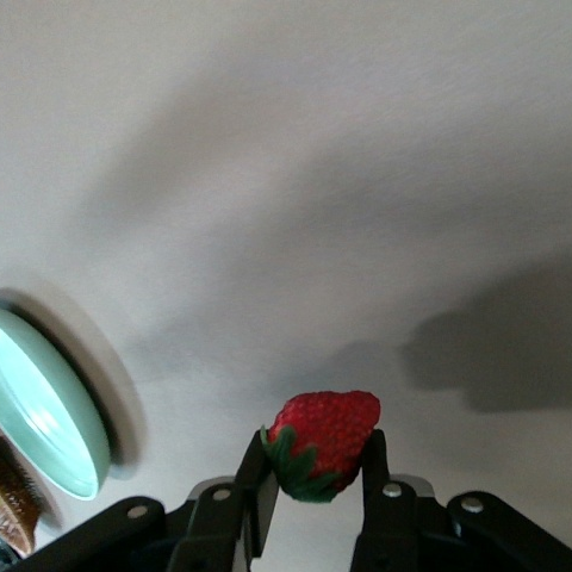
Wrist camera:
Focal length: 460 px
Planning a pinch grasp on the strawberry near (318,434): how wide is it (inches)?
1.2
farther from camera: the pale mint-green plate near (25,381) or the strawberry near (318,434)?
pale mint-green plate
